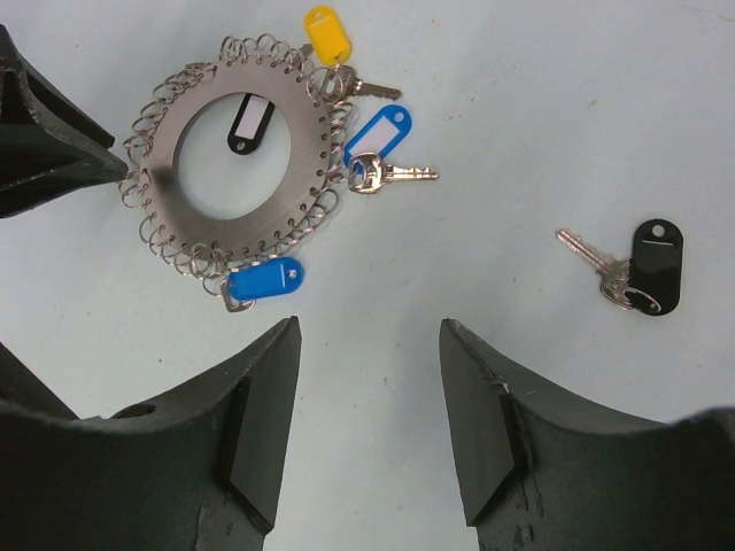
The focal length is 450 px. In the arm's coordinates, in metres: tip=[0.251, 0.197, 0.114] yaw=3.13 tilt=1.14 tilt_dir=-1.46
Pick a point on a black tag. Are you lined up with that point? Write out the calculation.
Black tag: at (655, 286)
Where the gripper would land if lowered straight down: (420, 350)
Gap right in the picture ≈ 0.117 m
Gap up in the picture ≈ 0.027 m
Picture right, in the arm's axes = (cos(yaw), sin(yaw)) = (cos(3.13), sin(3.13)) = (-1.000, 0.012)
Picture up, in the arm's axes = (-sin(yaw), cos(yaw)) = (-0.012, -1.000)
Move = gap right × picture right + gap up × picture up = 0.117 × (-1.000, 0.012) + 0.027 × (-0.012, -1.000) = (-0.117, -0.026) m
Target = tip + move = (0.251, 0.197) + (-0.117, -0.026) = (0.134, 0.171) m
Length of the move = √((-0.117)² + (-0.026)²) = 0.120 m
Lined up (within 0.02 m)? 0.120 ≥ 0.02, so no
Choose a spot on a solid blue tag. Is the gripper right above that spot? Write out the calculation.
Solid blue tag: at (279, 276)
Where the gripper would land if lowered straight down: (420, 350)
Gap right in the picture ≈ -0.082 m
Gap up in the picture ≈ 0.045 m
Picture right, in the arm's axes = (cos(yaw), sin(yaw)) = (cos(3.13), sin(3.13)) = (-1.000, 0.012)
Picture up, in the arm's axes = (-sin(yaw), cos(yaw)) = (-0.012, -1.000)
Move = gap right × picture right + gap up × picture up = -0.082 × (-1.000, 0.012) + 0.045 × (-0.012, -1.000) = (0.081, -0.046) m
Target = tip + move = (0.251, 0.197) + (0.081, -0.046) = (0.332, 0.151) m
Length of the move = √(0.081² + (-0.046)²) = 0.093 m
Lined up (within 0.02 m)? 0.093 ≥ 0.02, so no
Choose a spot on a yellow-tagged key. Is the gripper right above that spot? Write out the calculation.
Yellow-tagged key: at (323, 25)
Where the gripper would land if lowered straight down: (420, 350)
Gap right in the picture ≈ -0.055 m
Gap up in the picture ≈ 0.210 m
Picture right, in the arm's axes = (cos(yaw), sin(yaw)) = (cos(3.13), sin(3.13)) = (-1.000, 0.012)
Picture up, in the arm's axes = (-sin(yaw), cos(yaw)) = (-0.012, -1.000)
Move = gap right × picture right + gap up × picture up = -0.055 × (-1.000, 0.012) + 0.210 × (-0.012, -1.000) = (0.052, -0.211) m
Target = tip + move = (0.251, 0.197) + (0.052, -0.211) = (0.303, -0.014) m
Length of the move = √(0.052² + (-0.211)²) = 0.217 m
Lined up (within 0.02 m)? 0.217 ≥ 0.02, so no
